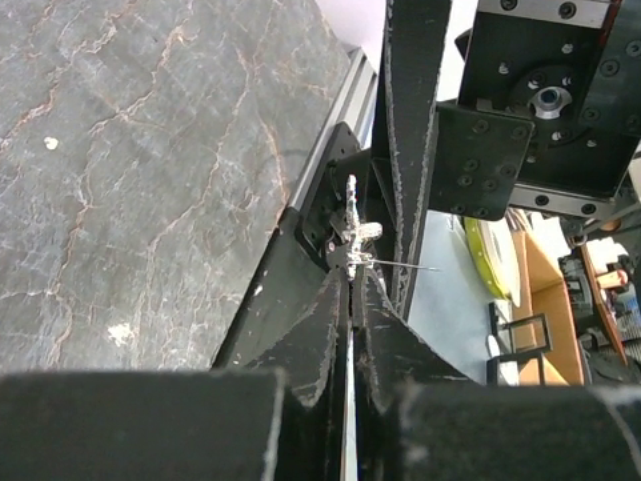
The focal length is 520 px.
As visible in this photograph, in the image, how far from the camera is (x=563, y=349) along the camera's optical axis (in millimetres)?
1077

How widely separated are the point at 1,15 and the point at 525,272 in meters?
1.017

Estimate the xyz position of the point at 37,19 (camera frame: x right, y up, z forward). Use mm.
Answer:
(-155, 122, 291)

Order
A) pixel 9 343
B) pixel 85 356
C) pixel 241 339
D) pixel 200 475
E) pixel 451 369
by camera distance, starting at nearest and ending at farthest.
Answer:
pixel 200 475, pixel 451 369, pixel 9 343, pixel 85 356, pixel 241 339

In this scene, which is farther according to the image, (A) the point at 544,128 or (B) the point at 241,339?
(B) the point at 241,339

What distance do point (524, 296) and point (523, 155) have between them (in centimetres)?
89.1

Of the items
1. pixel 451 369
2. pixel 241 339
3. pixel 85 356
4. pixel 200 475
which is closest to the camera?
pixel 200 475

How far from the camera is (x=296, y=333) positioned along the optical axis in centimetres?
10.0

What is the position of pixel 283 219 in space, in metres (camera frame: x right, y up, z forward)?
(-0.030, 0.018, 0.437)

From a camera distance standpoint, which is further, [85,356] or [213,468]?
[85,356]

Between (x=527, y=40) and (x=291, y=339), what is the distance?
0.497 feet

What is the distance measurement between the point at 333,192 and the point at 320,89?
148mm

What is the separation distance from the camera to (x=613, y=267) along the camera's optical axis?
3.303 m

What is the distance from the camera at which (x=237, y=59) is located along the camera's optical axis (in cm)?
45.2

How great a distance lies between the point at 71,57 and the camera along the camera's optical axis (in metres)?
0.302

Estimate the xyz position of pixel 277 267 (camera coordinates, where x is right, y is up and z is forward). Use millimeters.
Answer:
(-32, -20, 408)

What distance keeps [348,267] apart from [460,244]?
74.3cm

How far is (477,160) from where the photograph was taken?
20.4cm

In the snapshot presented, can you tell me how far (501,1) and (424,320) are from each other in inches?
19.15

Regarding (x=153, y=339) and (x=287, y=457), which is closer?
(x=287, y=457)

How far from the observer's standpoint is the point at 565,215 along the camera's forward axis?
0.217 m

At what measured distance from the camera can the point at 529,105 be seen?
7.85 inches

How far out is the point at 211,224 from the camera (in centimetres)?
36.1
